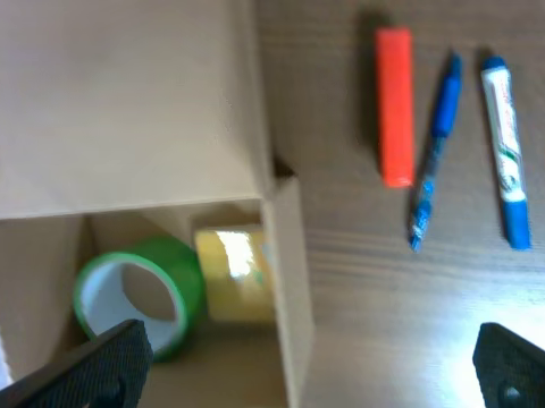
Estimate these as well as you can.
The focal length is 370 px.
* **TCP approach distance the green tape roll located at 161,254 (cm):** 16.9
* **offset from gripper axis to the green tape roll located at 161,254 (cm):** left 11.8, then down 8.3
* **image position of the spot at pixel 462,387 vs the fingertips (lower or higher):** lower
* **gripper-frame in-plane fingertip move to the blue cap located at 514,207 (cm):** right 14.6, then down 4.3
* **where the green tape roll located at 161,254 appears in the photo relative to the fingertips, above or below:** above
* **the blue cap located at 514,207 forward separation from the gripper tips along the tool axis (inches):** 6.7
